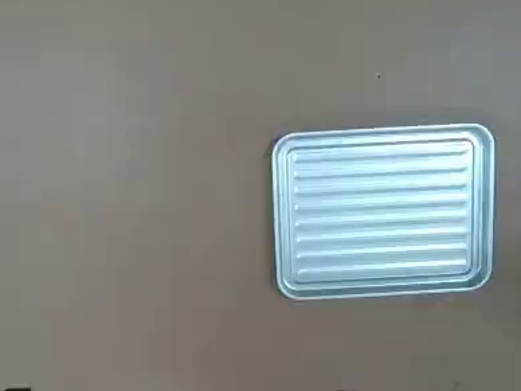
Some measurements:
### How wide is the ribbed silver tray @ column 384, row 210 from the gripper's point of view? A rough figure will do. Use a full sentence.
The span of the ribbed silver tray @ column 384, row 210 from edge to edge is 10 inches.

